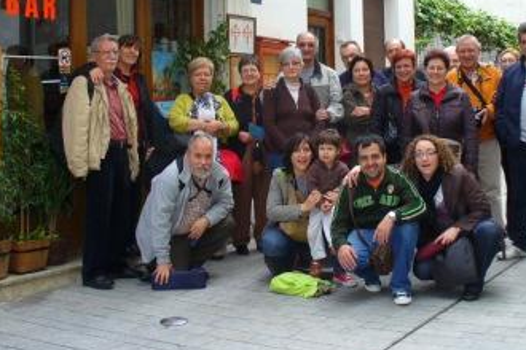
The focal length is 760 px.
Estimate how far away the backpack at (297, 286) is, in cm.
476.0
